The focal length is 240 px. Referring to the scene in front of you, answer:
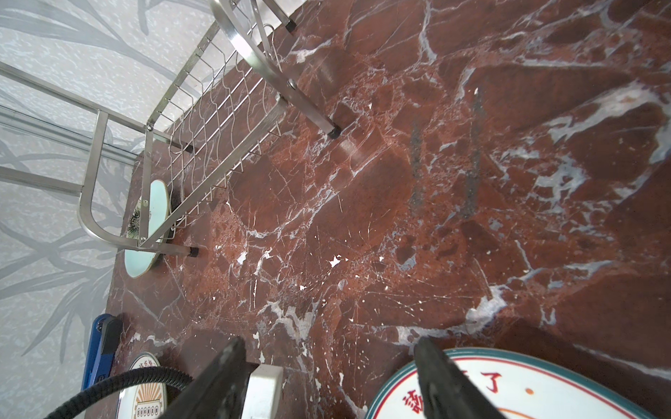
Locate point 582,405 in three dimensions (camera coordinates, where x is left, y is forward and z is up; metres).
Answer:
(-0.129, 0.129, -0.096)

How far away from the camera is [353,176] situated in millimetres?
264

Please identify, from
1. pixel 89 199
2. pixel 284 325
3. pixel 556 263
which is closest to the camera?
pixel 556 263

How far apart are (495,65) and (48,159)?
101.6cm

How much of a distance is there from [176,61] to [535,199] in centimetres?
65.2

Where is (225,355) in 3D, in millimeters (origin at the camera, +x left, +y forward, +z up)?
(38, 81, -47)

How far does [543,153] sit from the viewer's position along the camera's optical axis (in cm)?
17.8

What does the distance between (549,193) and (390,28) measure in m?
0.232

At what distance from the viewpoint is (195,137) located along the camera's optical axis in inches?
19.92

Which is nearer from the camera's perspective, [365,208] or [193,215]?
[365,208]

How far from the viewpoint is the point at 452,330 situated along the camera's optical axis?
0.183 metres

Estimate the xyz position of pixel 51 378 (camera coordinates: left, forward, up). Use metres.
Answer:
(0.681, 0.544, -0.379)

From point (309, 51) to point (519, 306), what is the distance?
37.8cm

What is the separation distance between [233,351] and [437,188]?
191 mm

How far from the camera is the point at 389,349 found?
8.05 inches

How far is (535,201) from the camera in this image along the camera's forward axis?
0.175m

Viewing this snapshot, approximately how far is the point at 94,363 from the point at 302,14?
760 mm

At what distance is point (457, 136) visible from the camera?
0.700 feet

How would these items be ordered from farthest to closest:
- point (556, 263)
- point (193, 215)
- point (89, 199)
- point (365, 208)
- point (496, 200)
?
point (193, 215), point (89, 199), point (365, 208), point (496, 200), point (556, 263)

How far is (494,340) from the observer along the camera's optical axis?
169 mm

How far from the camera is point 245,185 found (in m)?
0.372

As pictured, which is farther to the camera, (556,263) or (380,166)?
(380,166)

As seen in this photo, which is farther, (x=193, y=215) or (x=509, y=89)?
(x=193, y=215)
